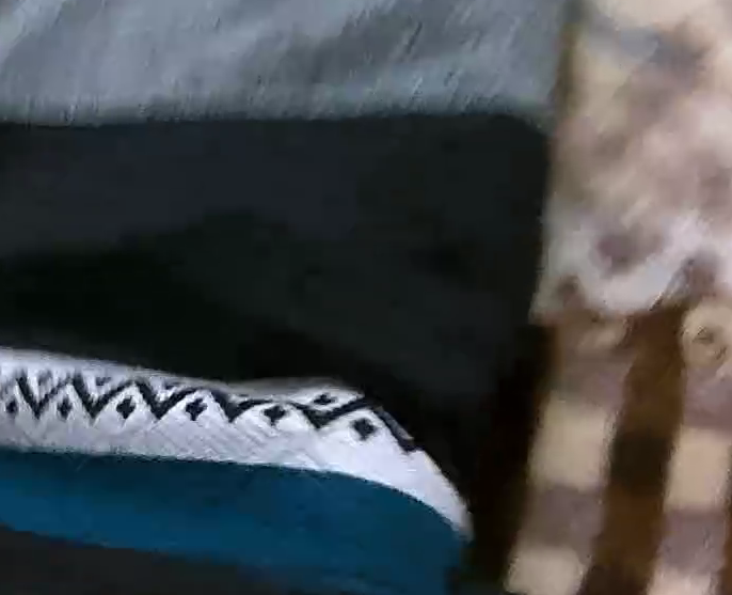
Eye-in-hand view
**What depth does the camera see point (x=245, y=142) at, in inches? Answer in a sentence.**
The camera is separated from point (x=245, y=142) by 6.0in.

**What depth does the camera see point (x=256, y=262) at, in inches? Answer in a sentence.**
The camera is separated from point (x=256, y=262) by 5.3in.

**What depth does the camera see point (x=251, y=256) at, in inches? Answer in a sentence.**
The camera is separated from point (x=251, y=256) by 5.3in.

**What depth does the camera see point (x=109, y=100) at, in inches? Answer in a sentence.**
The camera is separated from point (x=109, y=100) by 6.6in.

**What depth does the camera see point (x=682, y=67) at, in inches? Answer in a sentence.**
The camera is separated from point (x=682, y=67) by 7.0in.

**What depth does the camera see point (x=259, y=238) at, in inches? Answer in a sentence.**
The camera is separated from point (x=259, y=238) by 5.4in.

